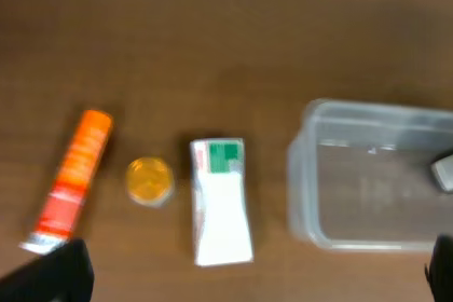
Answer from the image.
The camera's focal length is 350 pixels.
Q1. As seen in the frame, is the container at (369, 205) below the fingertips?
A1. No.

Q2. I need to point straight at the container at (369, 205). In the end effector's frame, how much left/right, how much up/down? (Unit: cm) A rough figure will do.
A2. 12 cm right / 18 cm down.

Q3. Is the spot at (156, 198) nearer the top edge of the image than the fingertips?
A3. Yes.

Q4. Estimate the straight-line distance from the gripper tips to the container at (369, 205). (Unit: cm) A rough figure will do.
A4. 34 cm.

